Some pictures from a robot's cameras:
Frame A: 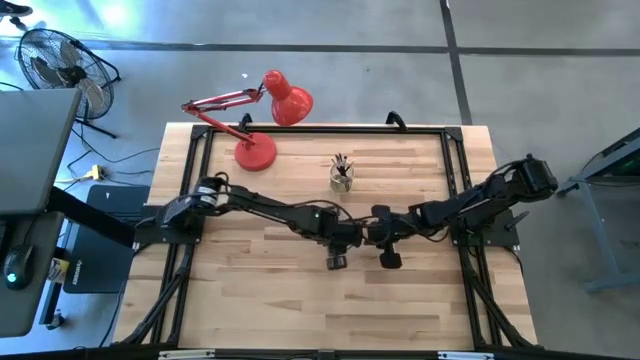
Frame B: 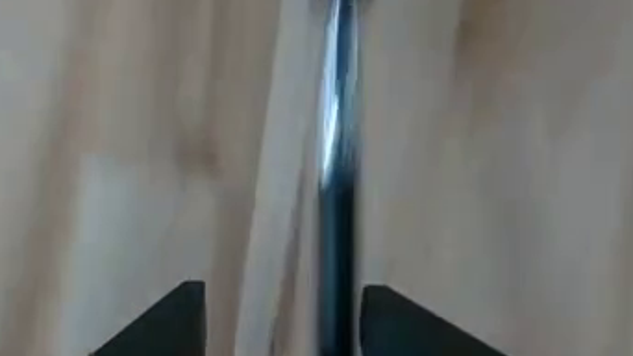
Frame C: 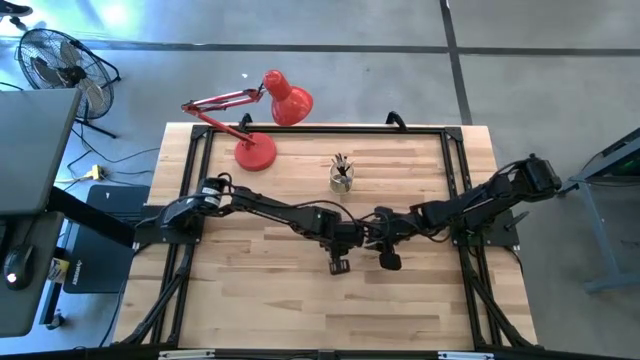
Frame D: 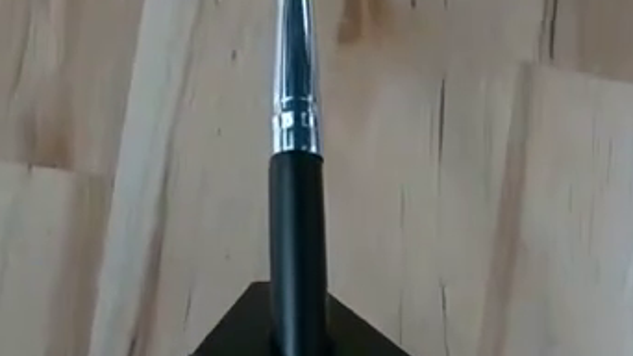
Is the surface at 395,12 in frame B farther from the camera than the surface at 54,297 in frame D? yes
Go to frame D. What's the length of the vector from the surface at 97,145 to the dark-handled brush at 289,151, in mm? 58
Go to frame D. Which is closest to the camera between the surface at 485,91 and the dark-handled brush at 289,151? dark-handled brush at 289,151
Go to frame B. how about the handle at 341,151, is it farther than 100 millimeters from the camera yes
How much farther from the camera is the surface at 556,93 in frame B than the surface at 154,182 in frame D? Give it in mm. 23
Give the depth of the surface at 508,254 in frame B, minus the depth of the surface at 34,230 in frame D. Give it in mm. 25
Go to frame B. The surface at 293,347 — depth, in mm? 139
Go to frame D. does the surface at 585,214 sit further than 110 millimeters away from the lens yes
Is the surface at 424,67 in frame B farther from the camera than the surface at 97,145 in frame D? yes
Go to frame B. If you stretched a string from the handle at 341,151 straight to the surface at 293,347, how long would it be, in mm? 47
